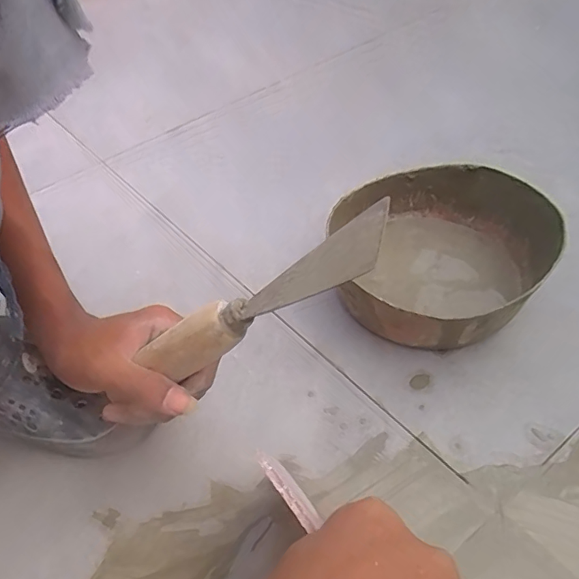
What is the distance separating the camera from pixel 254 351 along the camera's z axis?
43.4cm

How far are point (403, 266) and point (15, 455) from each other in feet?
1.237

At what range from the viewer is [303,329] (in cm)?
45.0

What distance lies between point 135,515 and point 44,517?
68 mm

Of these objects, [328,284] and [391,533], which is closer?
[391,533]

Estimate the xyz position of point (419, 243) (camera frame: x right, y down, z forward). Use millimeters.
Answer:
(126, -43, 506)

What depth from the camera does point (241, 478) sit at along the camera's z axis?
0.355 metres

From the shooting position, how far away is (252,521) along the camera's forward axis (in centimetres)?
33.1

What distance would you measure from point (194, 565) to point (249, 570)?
0.123 feet

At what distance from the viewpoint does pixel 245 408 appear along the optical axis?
396 millimetres

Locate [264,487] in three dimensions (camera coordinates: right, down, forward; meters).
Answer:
(-0.018, 0.144, 0.347)

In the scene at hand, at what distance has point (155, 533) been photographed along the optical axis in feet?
1.074

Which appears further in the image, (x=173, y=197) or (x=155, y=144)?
(x=155, y=144)

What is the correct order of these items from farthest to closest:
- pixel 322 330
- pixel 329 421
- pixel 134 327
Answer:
pixel 322 330 → pixel 329 421 → pixel 134 327

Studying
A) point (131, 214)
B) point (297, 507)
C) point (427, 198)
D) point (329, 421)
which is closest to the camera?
point (297, 507)

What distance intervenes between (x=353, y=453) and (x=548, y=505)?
0.438 ft

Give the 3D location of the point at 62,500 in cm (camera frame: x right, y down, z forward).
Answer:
(-16.9, 15.7, 34.3)

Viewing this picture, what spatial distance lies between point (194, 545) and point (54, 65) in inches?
11.57

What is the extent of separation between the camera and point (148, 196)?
0.591m

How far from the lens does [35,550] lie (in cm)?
32.0

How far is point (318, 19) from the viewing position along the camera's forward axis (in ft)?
3.278

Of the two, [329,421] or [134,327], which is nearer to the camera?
[134,327]

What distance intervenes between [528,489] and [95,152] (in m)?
0.622
